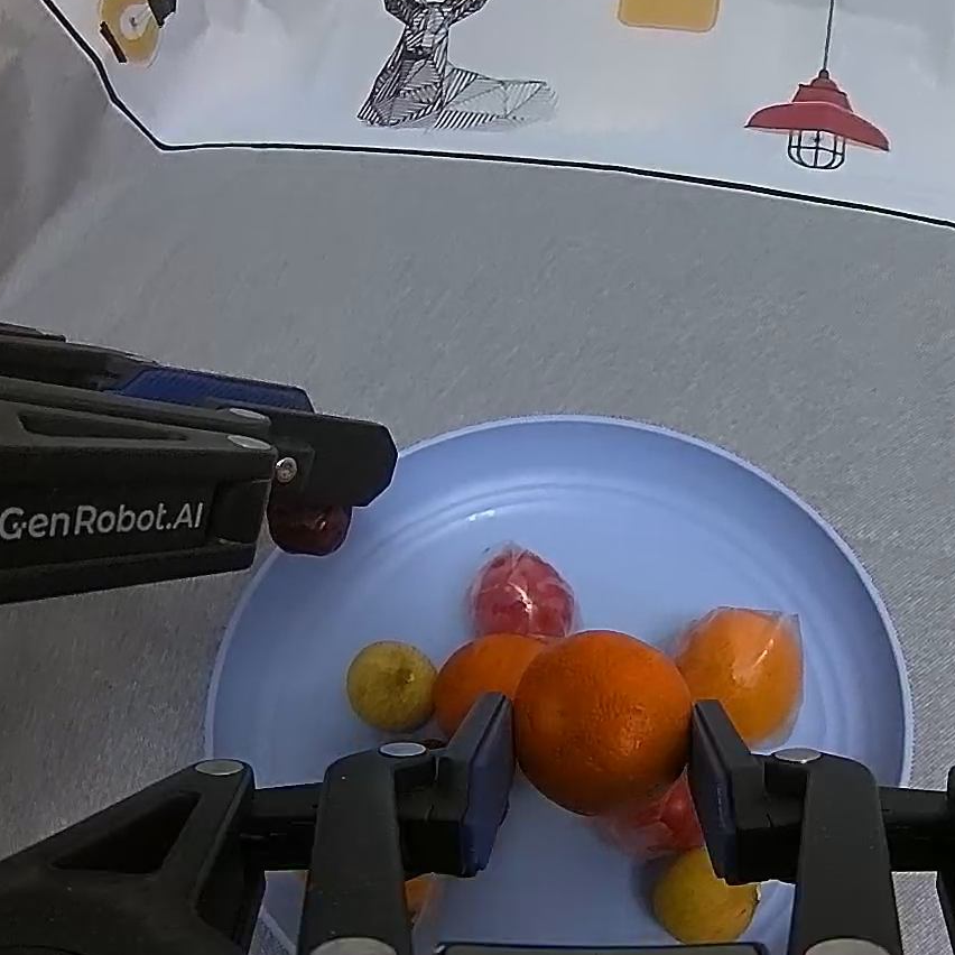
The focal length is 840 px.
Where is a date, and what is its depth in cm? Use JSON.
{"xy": [305, 528], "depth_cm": 17.2}
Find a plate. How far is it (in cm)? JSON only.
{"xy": [656, 485], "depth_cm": 28.3}
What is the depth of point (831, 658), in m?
0.25
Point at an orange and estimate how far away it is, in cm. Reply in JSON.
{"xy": [601, 705], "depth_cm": 13.3}
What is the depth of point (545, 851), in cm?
22.1
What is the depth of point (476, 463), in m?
0.28
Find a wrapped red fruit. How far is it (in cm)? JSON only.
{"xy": [520, 595], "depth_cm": 23.6}
